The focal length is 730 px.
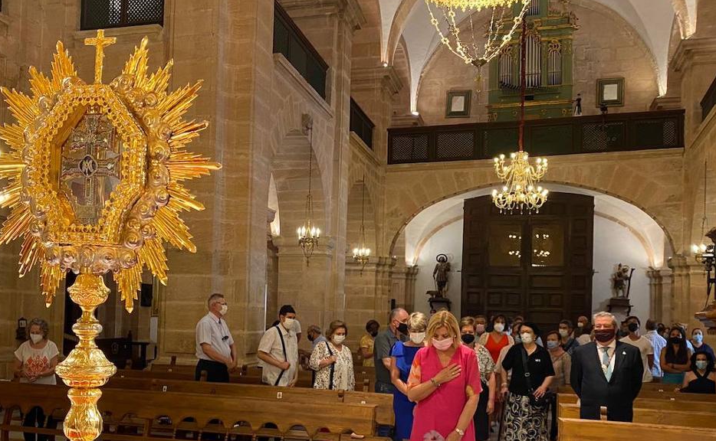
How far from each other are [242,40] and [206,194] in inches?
91.7

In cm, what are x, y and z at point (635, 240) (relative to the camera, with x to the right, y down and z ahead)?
(877, 65, 2344)

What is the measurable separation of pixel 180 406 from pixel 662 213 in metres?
15.6

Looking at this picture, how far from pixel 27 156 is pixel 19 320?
342 inches

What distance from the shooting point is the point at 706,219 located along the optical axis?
17.0m

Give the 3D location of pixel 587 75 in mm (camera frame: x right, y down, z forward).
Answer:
(7298, -4621, 23610)

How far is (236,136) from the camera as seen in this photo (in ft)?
33.6

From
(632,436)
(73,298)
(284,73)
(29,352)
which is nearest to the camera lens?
(73,298)

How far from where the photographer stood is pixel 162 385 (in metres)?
7.25

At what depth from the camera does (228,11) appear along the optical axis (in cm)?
1035

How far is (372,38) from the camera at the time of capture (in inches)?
764

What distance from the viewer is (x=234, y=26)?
34.1ft

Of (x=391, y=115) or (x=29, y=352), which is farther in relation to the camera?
(x=391, y=115)

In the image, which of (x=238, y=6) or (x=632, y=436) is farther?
(x=238, y=6)

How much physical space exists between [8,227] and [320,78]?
12.6 m

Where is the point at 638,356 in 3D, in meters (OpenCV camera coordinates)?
(2.18, 1.06, 5.74)

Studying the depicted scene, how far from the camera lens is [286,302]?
568 inches

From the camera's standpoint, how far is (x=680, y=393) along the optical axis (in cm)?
852

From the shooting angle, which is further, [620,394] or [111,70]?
[111,70]

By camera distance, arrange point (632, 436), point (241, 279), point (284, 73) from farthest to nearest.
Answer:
1. point (284, 73)
2. point (241, 279)
3. point (632, 436)

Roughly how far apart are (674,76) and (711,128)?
740cm

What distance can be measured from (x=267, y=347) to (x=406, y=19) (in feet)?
50.1

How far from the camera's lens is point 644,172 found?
18863 millimetres
